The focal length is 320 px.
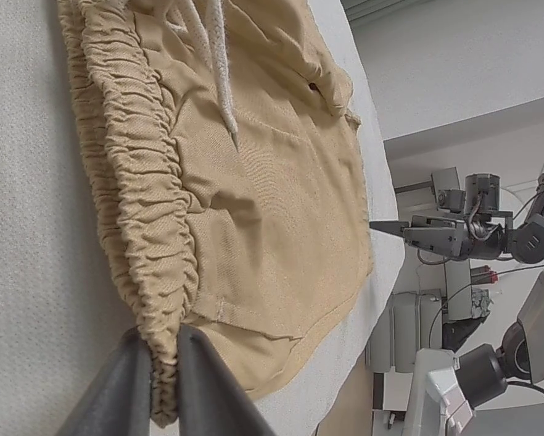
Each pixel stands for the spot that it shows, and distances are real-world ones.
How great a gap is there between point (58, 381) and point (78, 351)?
0.45 inches

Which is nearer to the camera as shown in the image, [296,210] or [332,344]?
[296,210]

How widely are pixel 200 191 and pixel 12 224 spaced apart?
6.0cm

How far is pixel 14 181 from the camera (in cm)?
7.1

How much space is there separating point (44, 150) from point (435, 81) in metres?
2.195

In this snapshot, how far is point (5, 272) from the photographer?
6.7 centimetres

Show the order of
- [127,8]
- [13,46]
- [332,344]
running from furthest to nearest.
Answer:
[332,344], [127,8], [13,46]

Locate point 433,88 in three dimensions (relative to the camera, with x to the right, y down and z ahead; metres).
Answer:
(1.014, -0.718, 1.845)

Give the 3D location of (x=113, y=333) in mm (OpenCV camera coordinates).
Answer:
(-51, 41, 98)

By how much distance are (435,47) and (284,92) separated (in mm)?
2034

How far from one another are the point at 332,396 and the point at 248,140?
0.881 ft

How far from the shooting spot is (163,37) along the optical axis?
11.0cm

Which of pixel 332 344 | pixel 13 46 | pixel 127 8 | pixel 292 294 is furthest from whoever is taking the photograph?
pixel 332 344

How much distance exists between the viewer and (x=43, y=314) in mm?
76

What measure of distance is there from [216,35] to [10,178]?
0.092 m

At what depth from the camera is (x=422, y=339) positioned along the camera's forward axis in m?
2.322

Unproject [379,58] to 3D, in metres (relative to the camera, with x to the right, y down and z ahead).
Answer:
(0.728, -0.953, 1.921)

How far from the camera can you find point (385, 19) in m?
1.864

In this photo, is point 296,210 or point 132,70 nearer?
point 132,70

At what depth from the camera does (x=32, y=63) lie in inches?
3.03

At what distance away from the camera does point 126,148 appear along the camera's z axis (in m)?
0.082

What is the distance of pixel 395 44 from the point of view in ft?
6.135

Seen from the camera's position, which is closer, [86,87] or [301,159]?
[86,87]
